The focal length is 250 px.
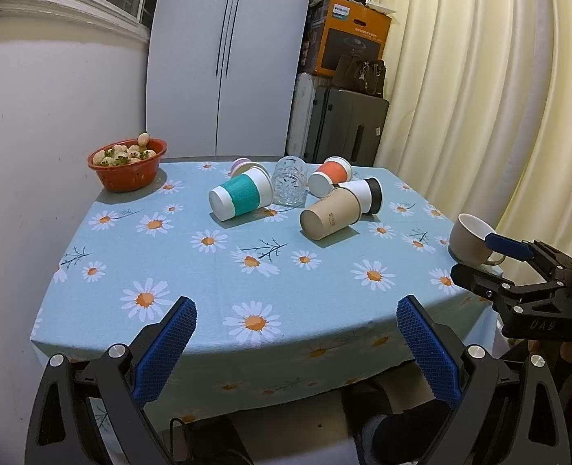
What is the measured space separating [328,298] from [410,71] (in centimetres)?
133.7

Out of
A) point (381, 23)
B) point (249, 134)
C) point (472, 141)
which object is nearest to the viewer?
point (472, 141)

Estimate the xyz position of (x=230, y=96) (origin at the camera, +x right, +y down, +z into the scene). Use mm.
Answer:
(-374, -887, 1452)

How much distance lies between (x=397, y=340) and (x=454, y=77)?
1.164m

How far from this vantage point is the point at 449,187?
3.226 ft

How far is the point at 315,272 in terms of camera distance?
338 mm

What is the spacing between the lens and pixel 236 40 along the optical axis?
1226 mm

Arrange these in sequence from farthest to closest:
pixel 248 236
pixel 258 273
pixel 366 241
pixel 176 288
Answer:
pixel 366 241, pixel 248 236, pixel 258 273, pixel 176 288

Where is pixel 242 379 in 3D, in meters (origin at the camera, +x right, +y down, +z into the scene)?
(-0.056, 0.184, 0.275)

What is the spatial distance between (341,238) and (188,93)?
149.9 cm

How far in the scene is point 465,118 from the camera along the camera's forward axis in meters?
0.801

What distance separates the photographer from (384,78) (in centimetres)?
122.8

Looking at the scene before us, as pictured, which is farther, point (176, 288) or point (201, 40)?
point (201, 40)

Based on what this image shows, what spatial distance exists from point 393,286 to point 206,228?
0.965 feet

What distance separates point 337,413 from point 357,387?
0.087 m

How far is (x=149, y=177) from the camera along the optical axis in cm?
45.8

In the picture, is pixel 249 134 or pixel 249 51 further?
pixel 249 134

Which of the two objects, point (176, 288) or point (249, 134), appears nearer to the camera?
point (176, 288)

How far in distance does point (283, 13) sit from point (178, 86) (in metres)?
0.834

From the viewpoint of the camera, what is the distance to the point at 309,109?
4.792 feet

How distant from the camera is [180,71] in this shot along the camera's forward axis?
4.112ft

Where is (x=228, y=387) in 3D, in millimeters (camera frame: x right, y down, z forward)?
(-77, 203, 280)

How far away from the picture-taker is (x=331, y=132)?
1.283 metres
